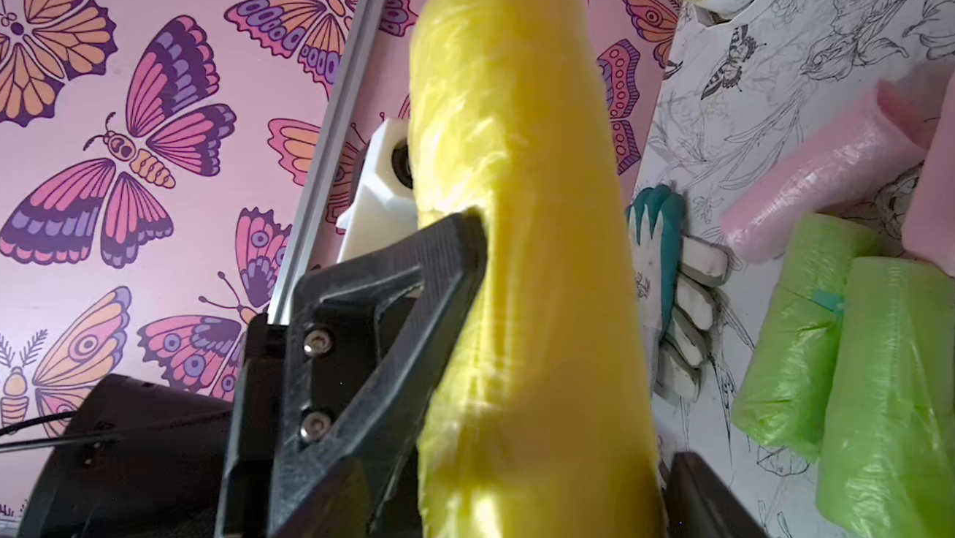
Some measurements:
Query: In a camera frame with z pointing forward, is the z-offset from the green roll at (x=894, y=493) to the yellow roll at (x=538, y=446) positive or negative?
[1] positive
[2] negative
Result: [2] negative
Query: If this photo were flipped top to bottom, would the yellow roll at (x=538, y=446) appear to the left or right of the green roll at (x=894, y=493)?
[1] right
[2] left
Result: [2] left
Query: If someone who confuses left with right were asked to point at the object on the left here, which would they point at, the yellow roll at (x=538, y=446) or the green roll at (x=894, y=493)?
[1] the yellow roll
[2] the green roll
Result: [2] the green roll
Query: If depth keying removed only the more distant of the green roll at (x=894, y=493) and the yellow roll at (x=538, y=446), would the yellow roll at (x=538, y=446) stay in the picture?
[1] no
[2] yes
Result: [2] yes
